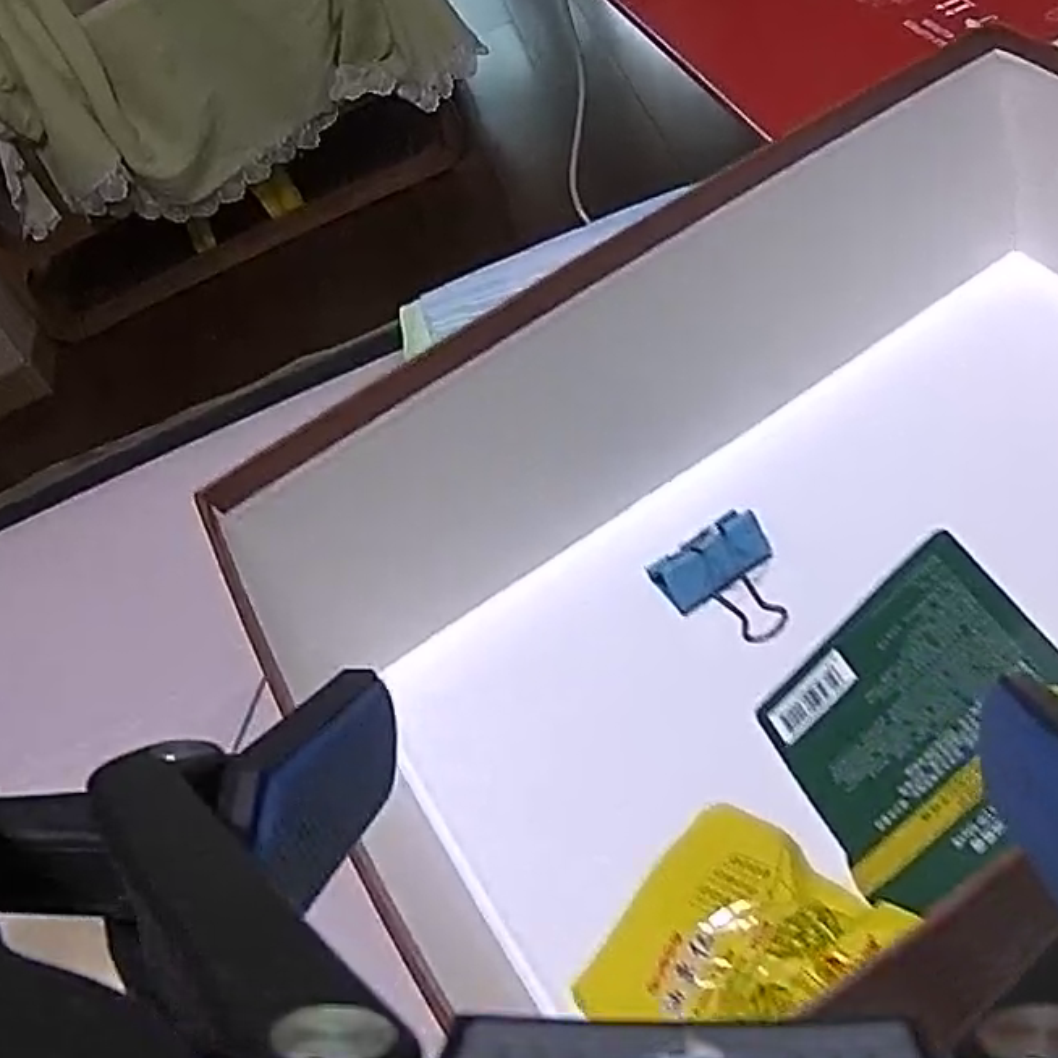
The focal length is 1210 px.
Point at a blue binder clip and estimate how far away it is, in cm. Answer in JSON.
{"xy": [714, 563], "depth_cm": 42.4}
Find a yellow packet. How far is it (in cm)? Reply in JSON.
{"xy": [732, 927], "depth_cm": 32.9}
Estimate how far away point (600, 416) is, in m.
0.434
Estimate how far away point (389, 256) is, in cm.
203.5
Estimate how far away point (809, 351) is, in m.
0.477
